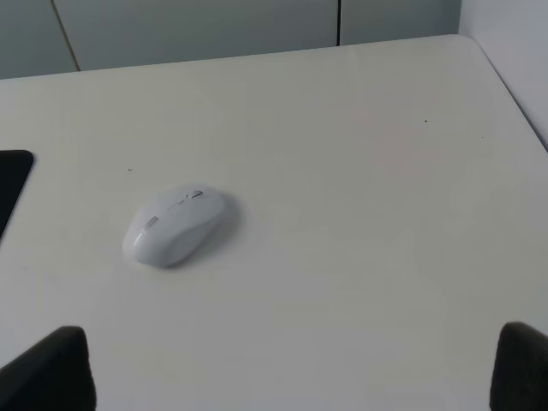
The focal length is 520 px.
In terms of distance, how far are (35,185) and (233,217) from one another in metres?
0.207

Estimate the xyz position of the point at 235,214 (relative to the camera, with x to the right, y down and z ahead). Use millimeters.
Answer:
(-38, 8, 488)

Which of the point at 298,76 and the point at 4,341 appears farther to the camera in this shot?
the point at 298,76

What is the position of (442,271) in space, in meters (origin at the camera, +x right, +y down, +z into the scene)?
(0.139, 0.055, 0.438)

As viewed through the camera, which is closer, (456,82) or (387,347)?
(387,347)

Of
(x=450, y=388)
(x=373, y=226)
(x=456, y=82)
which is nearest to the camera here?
(x=450, y=388)

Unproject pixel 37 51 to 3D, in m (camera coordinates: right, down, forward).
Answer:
(-0.354, -0.230, 0.783)

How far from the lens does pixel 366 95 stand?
608 millimetres

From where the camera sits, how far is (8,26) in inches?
29.57

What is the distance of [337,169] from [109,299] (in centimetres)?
24.7

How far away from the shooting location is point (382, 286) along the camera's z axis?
43.0cm

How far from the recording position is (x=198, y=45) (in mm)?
783

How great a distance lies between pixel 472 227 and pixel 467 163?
0.083 meters

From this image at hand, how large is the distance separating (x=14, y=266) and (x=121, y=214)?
0.099m

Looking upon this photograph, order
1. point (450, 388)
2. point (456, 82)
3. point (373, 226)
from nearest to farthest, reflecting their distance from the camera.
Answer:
point (450, 388)
point (373, 226)
point (456, 82)

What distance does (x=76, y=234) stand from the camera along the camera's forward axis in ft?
1.570

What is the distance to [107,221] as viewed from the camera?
0.488 m

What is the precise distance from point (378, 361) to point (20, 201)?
1.199 ft

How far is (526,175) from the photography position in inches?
20.01

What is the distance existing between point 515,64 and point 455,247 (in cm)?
27.5

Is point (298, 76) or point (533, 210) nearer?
point (533, 210)

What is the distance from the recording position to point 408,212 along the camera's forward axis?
1.582ft

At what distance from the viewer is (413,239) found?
0.462 metres
